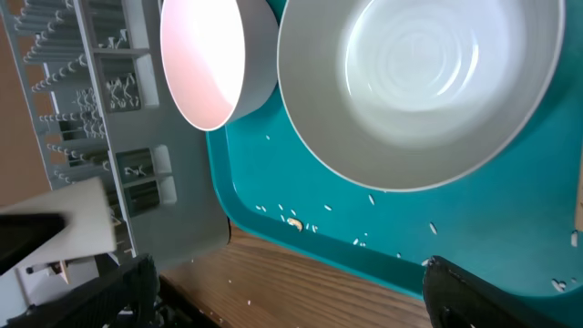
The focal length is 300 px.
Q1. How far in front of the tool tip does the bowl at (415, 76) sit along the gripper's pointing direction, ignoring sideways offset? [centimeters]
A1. about 10 cm

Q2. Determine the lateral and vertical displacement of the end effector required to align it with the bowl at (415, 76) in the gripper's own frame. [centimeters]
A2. right 7 cm and up 5 cm

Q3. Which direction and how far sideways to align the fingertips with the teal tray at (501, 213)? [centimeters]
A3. right 11 cm

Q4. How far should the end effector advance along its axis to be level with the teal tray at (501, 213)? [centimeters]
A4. about 6 cm

